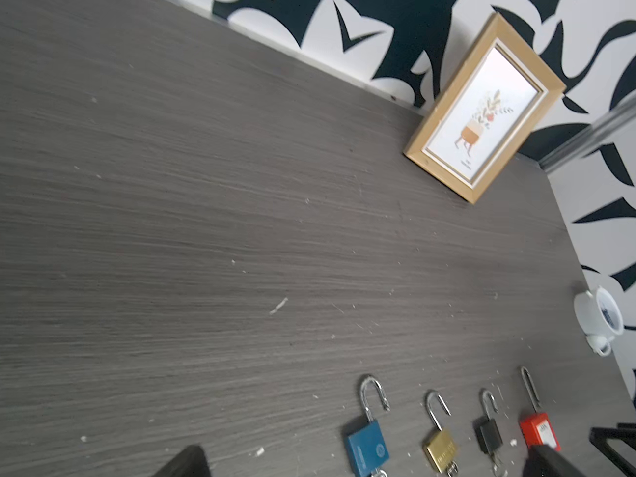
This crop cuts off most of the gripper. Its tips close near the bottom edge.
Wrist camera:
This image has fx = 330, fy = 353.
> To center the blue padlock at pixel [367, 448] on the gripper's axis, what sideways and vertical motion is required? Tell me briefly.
Shift 0.2 in right and 6.8 in down.
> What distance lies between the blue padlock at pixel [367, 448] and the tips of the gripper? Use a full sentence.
The distance from the fingertips to the blue padlock at pixel [367, 448] is 8.8 in.
